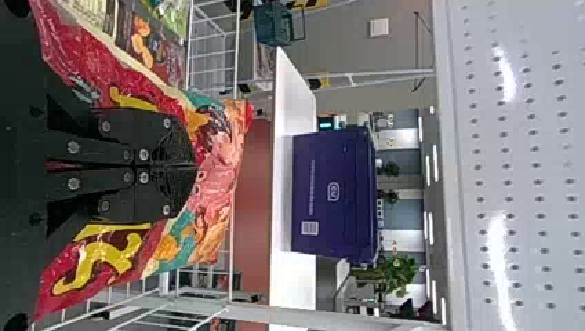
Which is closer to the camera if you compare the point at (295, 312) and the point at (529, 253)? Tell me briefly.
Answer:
The point at (529, 253) is in front.
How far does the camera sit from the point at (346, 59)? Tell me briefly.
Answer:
2.15 meters.
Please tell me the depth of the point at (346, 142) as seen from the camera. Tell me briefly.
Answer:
About 1.21 meters from the camera.
